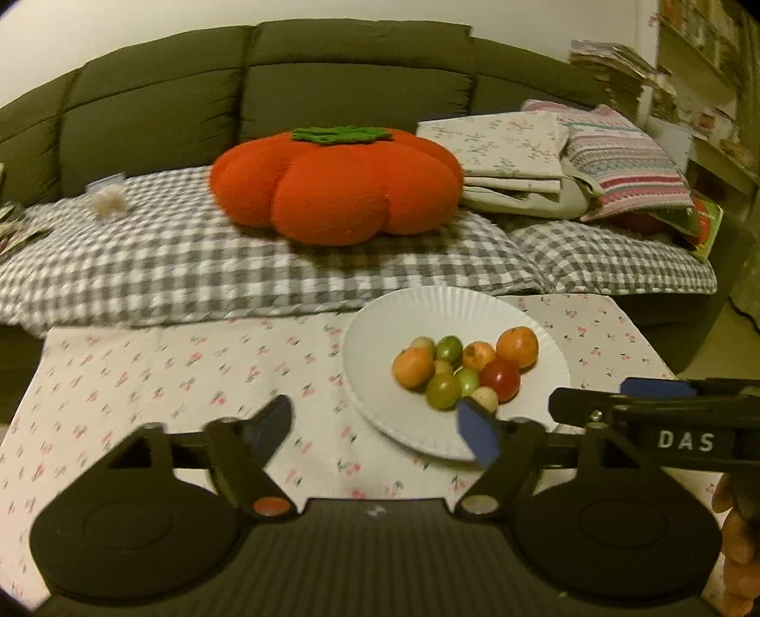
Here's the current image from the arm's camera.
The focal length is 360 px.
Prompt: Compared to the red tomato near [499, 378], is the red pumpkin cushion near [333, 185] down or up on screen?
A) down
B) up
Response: B

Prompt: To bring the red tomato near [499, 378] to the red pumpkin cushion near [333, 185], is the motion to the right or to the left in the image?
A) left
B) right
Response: A

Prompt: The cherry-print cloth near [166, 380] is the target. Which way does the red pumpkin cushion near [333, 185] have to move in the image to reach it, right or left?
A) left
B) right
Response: A

